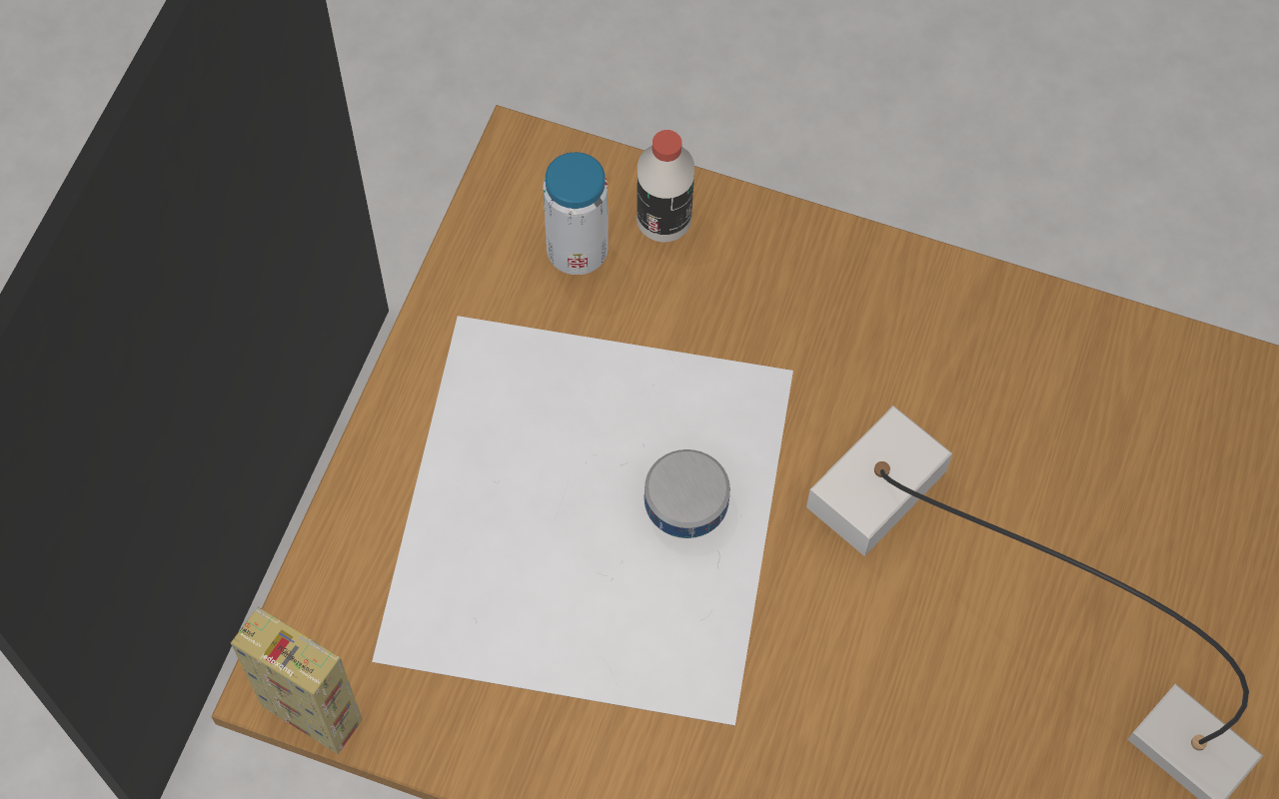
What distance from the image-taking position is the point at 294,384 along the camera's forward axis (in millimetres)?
2579

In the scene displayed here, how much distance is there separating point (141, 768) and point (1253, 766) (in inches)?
50.44

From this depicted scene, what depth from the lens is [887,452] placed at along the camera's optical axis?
2067 millimetres

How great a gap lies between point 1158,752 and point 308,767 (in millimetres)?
1115

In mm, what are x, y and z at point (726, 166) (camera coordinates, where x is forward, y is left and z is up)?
(3000, -126, 336)

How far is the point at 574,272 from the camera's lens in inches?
86.47

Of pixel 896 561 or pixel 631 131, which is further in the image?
pixel 631 131

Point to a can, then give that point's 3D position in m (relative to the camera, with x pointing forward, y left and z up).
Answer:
(686,493), at (2.059, -0.047, -0.093)

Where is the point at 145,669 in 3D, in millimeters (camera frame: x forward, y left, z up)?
(2377, 563, -308)

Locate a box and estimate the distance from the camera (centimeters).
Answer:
(298, 679), 181.8 centimeters

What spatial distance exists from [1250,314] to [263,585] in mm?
1400

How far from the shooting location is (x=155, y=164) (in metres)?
1.955

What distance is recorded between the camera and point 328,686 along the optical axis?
6.035 feet

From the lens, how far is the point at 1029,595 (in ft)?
6.738

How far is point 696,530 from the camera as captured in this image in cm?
205.6

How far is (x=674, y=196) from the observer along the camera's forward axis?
7.044ft

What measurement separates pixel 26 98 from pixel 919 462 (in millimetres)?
1605

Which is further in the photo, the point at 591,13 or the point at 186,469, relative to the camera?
the point at 591,13

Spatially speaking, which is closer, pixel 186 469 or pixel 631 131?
pixel 186 469
